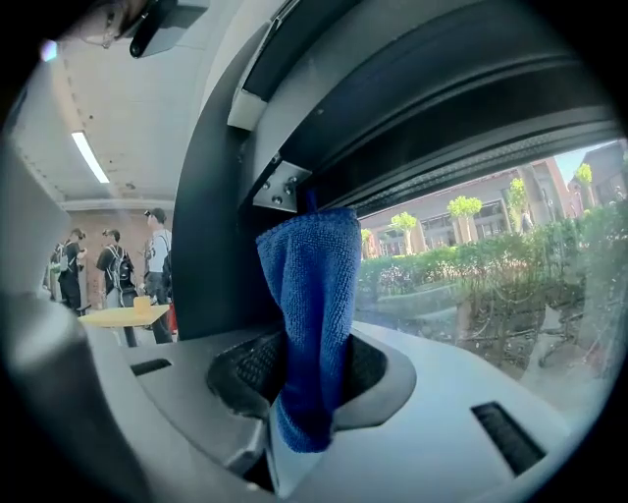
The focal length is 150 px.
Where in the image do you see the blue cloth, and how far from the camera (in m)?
(311, 280), 0.077 m

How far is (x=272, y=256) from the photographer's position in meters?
0.093

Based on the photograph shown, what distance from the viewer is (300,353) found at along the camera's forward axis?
74mm

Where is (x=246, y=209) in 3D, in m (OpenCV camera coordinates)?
(-0.052, -0.031, 0.107)

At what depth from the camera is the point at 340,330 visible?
0.222 ft

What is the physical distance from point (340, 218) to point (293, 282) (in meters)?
0.043

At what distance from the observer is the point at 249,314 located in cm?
11.4

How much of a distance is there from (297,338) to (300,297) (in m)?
0.024

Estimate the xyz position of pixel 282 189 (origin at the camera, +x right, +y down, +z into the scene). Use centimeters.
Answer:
(-2.8, -5.3, 12.4)

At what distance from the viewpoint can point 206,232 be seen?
90 millimetres

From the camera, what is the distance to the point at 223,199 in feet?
0.326

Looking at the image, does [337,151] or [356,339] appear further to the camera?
[337,151]

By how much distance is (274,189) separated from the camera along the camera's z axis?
0.391 feet

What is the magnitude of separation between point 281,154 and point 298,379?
0.125 m

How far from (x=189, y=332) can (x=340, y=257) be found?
0.128 metres

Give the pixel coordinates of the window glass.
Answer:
(490, 296)

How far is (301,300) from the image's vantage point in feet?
0.250
